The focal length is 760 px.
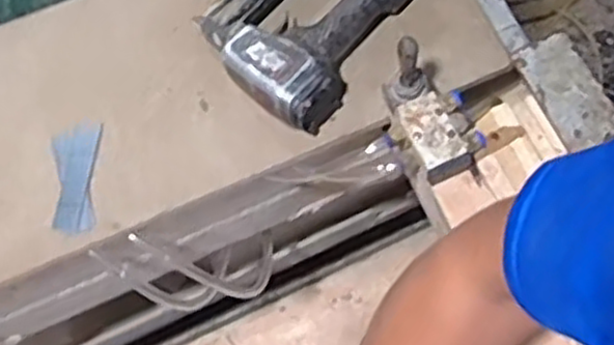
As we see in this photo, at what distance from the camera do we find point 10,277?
0.72 m

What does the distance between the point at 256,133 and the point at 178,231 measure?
0.14 metres

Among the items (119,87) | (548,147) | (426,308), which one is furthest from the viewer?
(119,87)

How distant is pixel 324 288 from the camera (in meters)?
1.12

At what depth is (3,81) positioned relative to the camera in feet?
2.66

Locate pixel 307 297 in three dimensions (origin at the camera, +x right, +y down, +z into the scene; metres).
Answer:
(0.003, 0.178, 1.116)

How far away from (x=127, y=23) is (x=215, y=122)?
0.16 m

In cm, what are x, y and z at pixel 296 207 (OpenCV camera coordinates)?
(-1.1, 3.9, 87.2)

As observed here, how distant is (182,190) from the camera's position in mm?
732

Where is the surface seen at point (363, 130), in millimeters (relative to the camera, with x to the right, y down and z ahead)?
(55, -41, 729)

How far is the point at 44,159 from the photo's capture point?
0.77 meters

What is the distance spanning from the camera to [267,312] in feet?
3.65

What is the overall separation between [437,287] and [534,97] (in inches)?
11.91

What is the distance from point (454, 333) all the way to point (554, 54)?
0.34 m

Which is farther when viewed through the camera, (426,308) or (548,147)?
(548,147)

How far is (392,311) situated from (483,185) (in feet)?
0.70

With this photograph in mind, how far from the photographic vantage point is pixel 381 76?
739 millimetres

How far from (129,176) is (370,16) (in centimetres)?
27.6

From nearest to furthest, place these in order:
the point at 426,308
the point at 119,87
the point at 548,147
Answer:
1. the point at 426,308
2. the point at 548,147
3. the point at 119,87

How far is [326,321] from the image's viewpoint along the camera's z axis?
43.34 inches

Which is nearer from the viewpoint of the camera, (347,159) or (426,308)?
(426,308)

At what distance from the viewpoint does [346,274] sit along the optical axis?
1.12 meters
